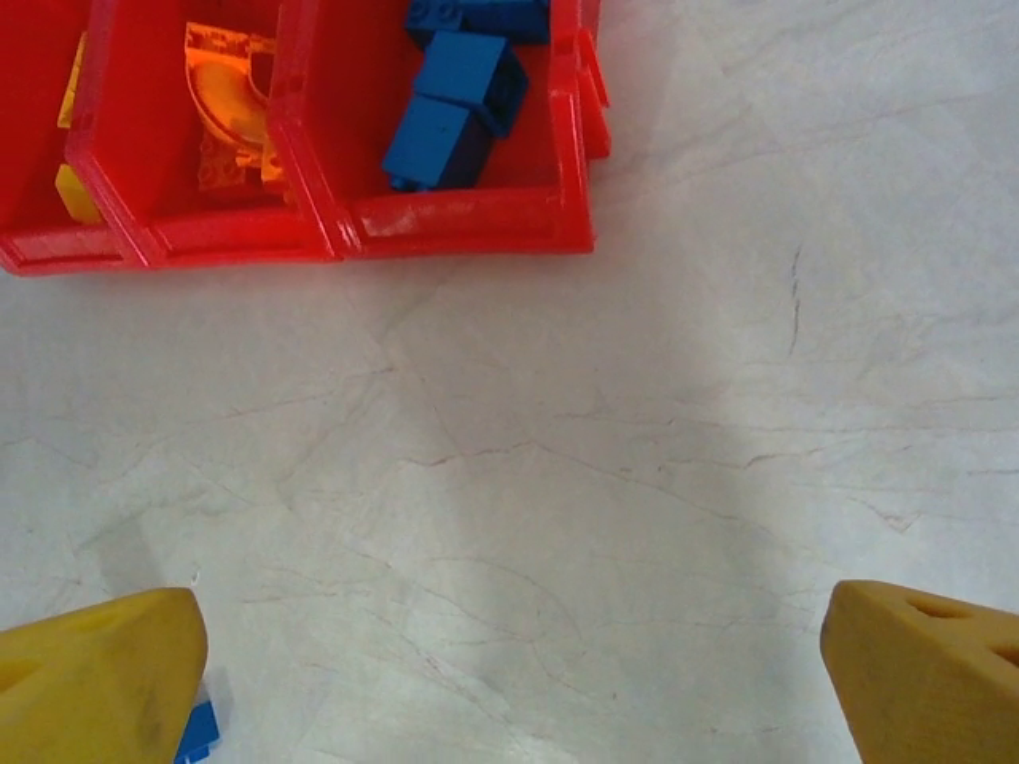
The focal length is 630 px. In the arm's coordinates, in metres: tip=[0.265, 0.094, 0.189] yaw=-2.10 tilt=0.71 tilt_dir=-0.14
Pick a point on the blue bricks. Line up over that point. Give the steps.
Blue bricks: pixel (464, 96)
Spot straight below the gripper: (646, 545)
Gap right in the image ~ -0.064 m
Gap up in the image ~ 0.194 m
Image right, in the arm's axes = (cos(yaw), sin(yaw)) = (cos(-2.10), sin(-2.10)) = (-0.505, -0.863)
Image up, in the arm's axes = (-sin(yaw), cos(yaw)) = (0.863, -0.505)
Move = gap right * image right + gap up * image up = -0.064 * (-0.505, -0.863) + 0.194 * (0.863, -0.505) = (0.200, -0.043) m
New position = tip + move = (0.265, 0.094) + (0.200, -0.043) = (0.465, 0.051) m
Length of the move = sqrt(0.200**2 + (-0.043)**2) = 0.205 m
Lined up already (within 0.02 m)? 0.205 >= 0.02, so no
